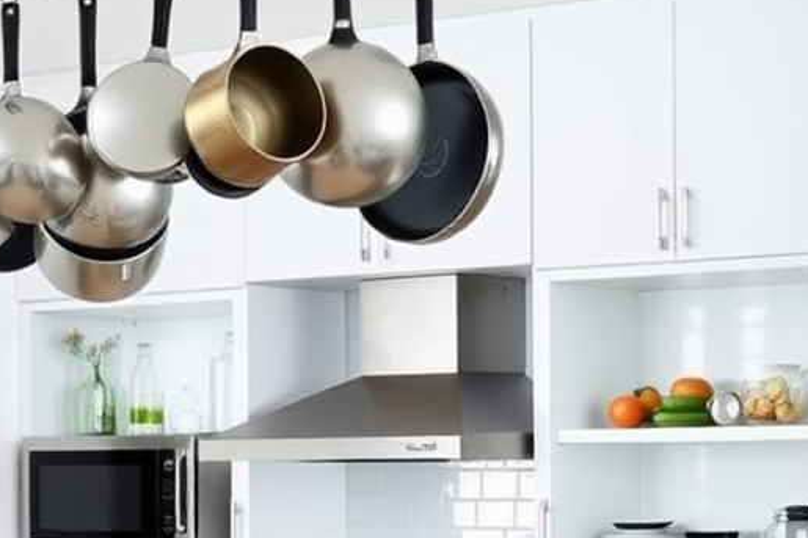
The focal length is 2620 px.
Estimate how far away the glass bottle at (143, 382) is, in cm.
699.6
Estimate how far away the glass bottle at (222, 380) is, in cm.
685.2
